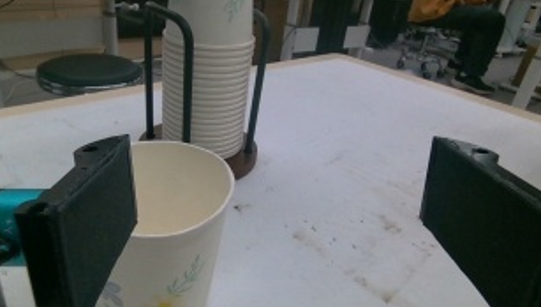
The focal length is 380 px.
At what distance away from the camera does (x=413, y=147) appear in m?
0.43

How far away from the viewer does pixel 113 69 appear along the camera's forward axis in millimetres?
1166

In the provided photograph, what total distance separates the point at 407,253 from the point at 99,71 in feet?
3.65

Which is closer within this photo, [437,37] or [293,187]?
[293,187]

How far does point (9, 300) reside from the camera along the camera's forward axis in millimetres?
193

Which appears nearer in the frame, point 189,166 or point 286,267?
point 189,166

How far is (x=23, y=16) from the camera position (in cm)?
160.6

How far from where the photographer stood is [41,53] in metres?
1.69

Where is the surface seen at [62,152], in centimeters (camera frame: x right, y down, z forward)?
(-18.4, -0.1, 32.5)

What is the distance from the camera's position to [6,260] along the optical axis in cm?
6.7

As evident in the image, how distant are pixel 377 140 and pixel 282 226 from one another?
0.664 ft

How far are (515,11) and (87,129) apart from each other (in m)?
4.94

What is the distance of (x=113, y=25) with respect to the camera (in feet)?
5.97

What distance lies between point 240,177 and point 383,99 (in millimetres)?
320

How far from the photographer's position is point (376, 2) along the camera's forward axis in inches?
146.24

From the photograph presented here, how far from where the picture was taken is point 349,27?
101.24 inches

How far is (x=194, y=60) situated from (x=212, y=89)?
2.6cm

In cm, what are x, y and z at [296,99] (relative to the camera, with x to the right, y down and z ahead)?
(3.4, -7.2, 51.6)

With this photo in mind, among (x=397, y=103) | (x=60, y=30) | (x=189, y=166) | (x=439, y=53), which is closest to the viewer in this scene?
(x=189, y=166)

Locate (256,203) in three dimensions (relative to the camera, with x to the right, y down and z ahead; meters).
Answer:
(-0.012, 0.039, 0.300)

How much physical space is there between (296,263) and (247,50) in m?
0.16

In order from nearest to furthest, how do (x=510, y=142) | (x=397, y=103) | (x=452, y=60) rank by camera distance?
1. (x=510, y=142)
2. (x=397, y=103)
3. (x=452, y=60)
